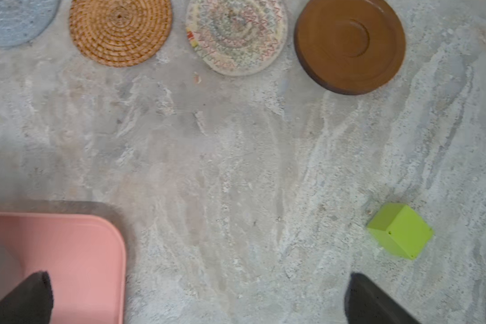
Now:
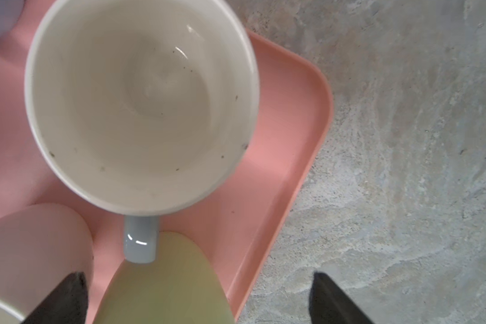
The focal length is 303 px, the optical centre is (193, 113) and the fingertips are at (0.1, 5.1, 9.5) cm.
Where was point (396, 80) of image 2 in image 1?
[175, 193]
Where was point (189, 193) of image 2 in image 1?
out of view
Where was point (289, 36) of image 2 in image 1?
[82, 199]
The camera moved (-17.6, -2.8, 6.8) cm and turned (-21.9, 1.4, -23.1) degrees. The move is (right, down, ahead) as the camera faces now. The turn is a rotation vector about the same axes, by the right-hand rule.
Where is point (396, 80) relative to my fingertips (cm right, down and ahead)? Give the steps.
Same point in image 1: (175, 193)
Lens distortion: small
Without the rotation = (175, 193) rotated by (21.9, -1.4, 23.1) degrees = (162, 64)
Parallax in x = 162 - 396 = -234 px
Pixels from centre = 162 - 193 = -31 px
Depth = (focal length * move right - pixels from centre * move ahead) / parallax = (303 * (-17.6) - (-31) * 6.8) / (-234) = (-5332.8 - (-210.8)) / (-234) = -5122 / (-234) = 21.9 cm
Right of the camera: about 14.8 cm
Down from the camera: about -2.3 cm
Offset = (right, down, depth) - fingertips = (14.8, -2.3, 21.9) - (0.1, 5.1, 9.5) = (14.7, -7.4, 12.4) cm
Between the fingers? no
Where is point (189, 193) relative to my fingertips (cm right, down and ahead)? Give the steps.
Same point in image 1: out of view, so can't triangulate
Depth by eye: about 11.6 cm
Right of the camera: about -0.1 cm
Down from the camera: about 2.8 cm
Offset = (right, down, depth) - fingertips = (-0.1, 2.8, 11.6) - (0.1, 5.1, 9.5) = (-0.2, -2.3, 2.1) cm
Between the fingers? no
